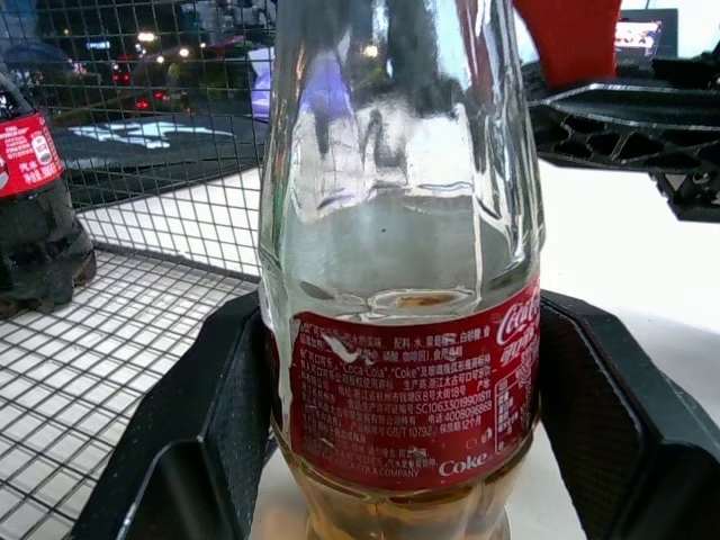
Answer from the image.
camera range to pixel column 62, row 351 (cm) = 21.8
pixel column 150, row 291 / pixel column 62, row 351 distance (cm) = 5.9
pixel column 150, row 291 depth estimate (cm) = 26.6
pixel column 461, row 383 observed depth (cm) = 6.6
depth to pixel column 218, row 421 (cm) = 6.2
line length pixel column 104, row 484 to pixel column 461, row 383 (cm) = 4.9
